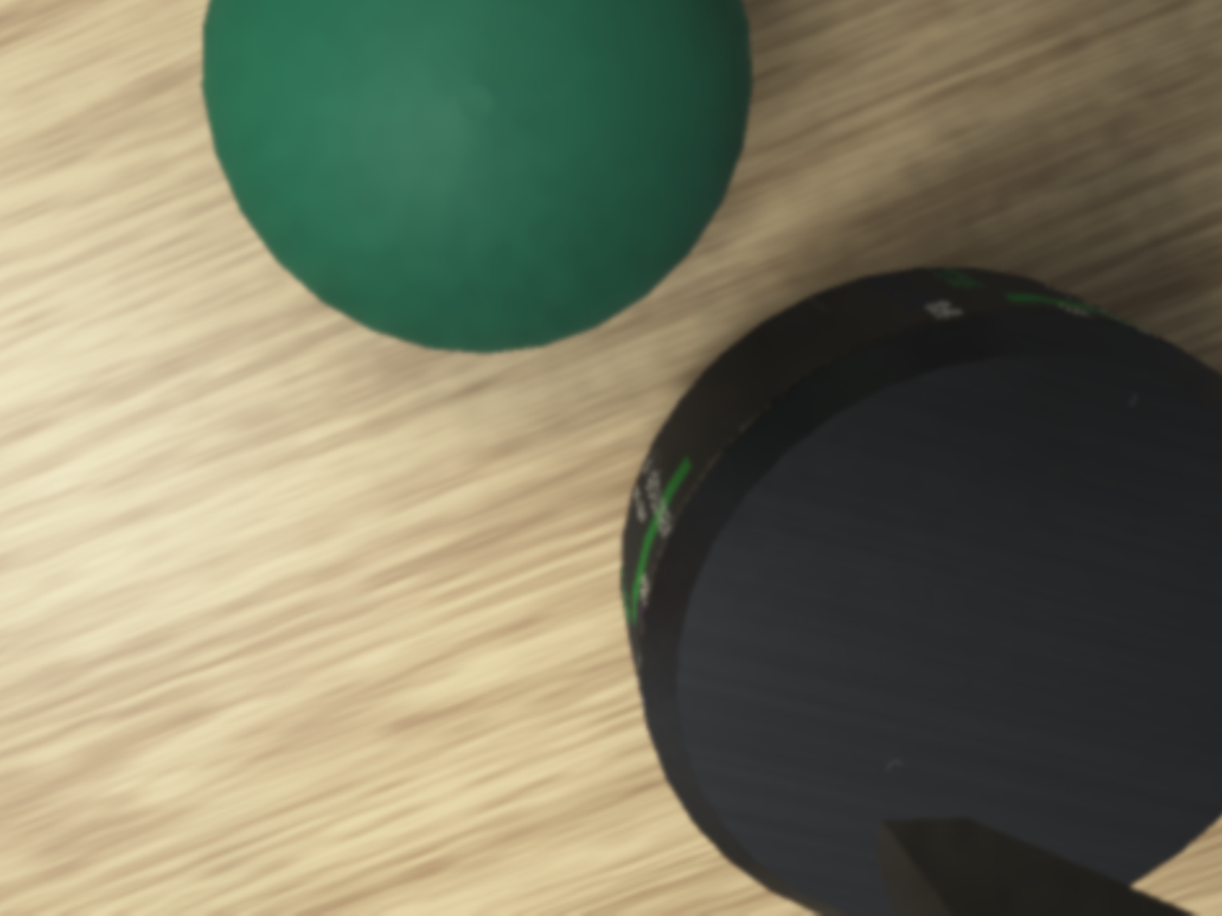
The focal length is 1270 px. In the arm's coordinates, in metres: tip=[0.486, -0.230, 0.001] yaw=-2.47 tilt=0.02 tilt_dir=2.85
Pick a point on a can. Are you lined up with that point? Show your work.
Can: pixel (937, 582)
Where the gripper would land: (451, 520)
Offset right in the picture ≈ 0.059 m
Offset up in the picture ≈ 0.005 m, after correcting for the viewing angle (in raw pixels, the point is below the landing spot)
Picture right, in the arm's axes = (cos(yaw), sin(yaw)) = (cos(-2.47), sin(-2.47)) = (-0.783, -0.622)
Picture up, in the arm's axes = (-sin(yaw), cos(yaw)) = (0.622, -0.783)
Move = offset right × picture right + offset up × picture up = 0.059 × (-0.783, -0.622) + 0.005 × (0.622, -0.783) = (-0.043, -0.041) m
Goal = tip + move = (0.486, -0.230) + (-0.043, -0.041) = (0.443, -0.271) m
Distance to move = √((-0.043)² + (-0.041)²) = 0.059 m
Lined up (within 0.02 m)? 0.059 ≥ 0.02, so no
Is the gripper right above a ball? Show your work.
Ball: pixel (478, 115)
Where the gripper would land: (451, 520)
Offset right in the picture ≈ 0.007 m
Offset up in the picture ≈ 0.061 m
Picture right, in the arm's axes = (cos(yaw), sin(yaw)) = (cos(-2.47), sin(-2.47)) = (-0.783, -0.622)
Picture up, in the arm's axes = (-sin(yaw), cos(yaw)) = (0.622, -0.783)
Move = offset right × picture right + offset up × picture up = 0.007 × (-0.783, -0.622) + 0.061 × (0.622, -0.783) = (0.032, -0.052) m
Goal = tip + move = (0.486, -0.230) + (0.032, -0.052) = (0.518, -0.282) m
Distance to move = √(0.032² + (-0.052)²) = 0.061 m
Lined up (within 0.02 m)? 0.061 ≥ 0.02, so no
